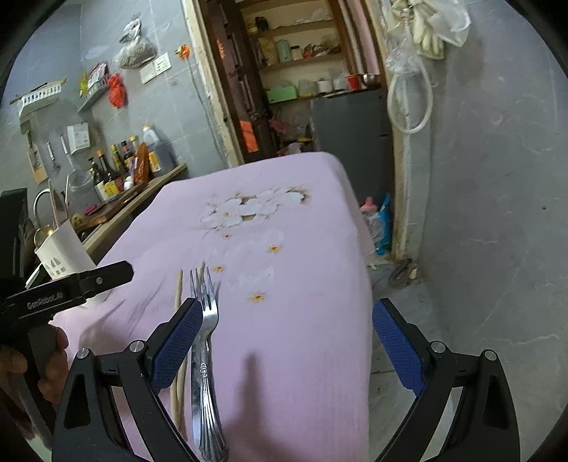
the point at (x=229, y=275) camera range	21.7 centimeters
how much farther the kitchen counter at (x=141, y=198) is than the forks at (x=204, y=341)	47.5 centimeters
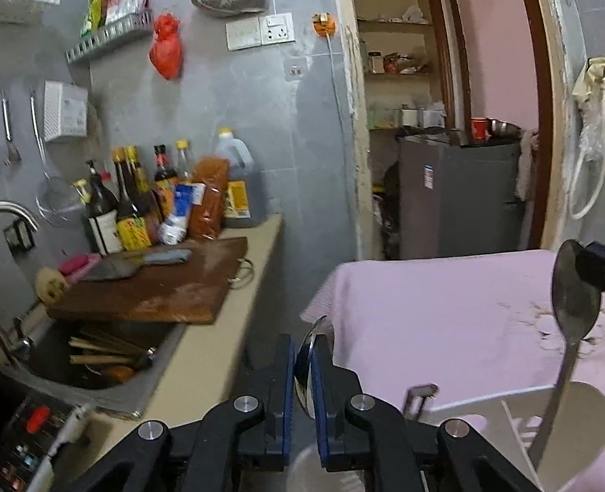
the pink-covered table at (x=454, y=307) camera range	39.3 centimeters
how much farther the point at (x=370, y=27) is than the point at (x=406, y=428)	160.9 centimeters
